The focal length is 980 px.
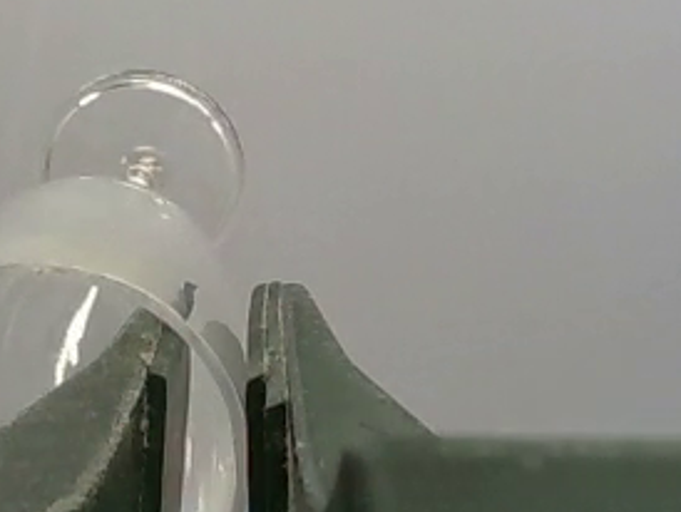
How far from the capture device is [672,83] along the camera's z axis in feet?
1.99

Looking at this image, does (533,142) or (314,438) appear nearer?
(314,438)

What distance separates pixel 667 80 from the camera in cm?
60.7

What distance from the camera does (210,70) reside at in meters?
0.70

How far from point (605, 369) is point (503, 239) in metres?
0.10

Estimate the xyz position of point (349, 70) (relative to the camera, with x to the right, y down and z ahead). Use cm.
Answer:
(0.6, -12.8, 67.0)

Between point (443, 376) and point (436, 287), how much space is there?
60 mm

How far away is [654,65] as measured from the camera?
0.61 meters

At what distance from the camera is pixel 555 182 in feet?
2.08

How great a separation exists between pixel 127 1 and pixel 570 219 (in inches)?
14.10

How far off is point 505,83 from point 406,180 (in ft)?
0.30

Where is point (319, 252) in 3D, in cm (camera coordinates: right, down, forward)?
(-1.5, -0.3, 68.5)

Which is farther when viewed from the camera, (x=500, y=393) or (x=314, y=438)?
(x=500, y=393)

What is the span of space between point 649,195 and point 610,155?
0.112 feet

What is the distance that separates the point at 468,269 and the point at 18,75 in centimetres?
37.9

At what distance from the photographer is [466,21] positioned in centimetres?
64.3

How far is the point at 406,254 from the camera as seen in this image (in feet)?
2.19

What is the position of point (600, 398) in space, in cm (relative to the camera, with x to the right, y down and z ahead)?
(16.3, 8.9, 63.4)

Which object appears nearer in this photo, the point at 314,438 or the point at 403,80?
the point at 314,438

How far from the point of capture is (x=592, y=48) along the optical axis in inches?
24.39

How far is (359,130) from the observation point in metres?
0.67
